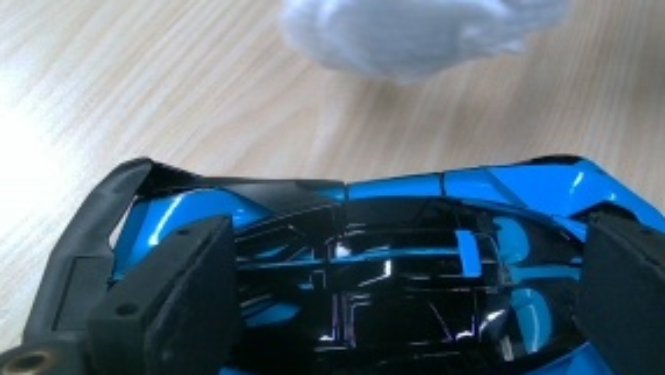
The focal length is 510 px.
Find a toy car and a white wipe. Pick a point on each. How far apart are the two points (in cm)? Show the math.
Toy car: pixel (412, 352), depth: about 9.5 cm
White wipe: pixel (389, 17), depth: about 11.5 cm
Gap in the image plane: about 7.1 cm
Depth gap = 11.5 - 9.5 = 2.0 cm
Straight-line distance = sqrt(gap in the image plane^2 + depth gap^2) = sqrt(7.1^2 + 2.0^2) = 7.4 cm
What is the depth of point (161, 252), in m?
0.08
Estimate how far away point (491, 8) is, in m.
0.11
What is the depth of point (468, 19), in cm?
11.4
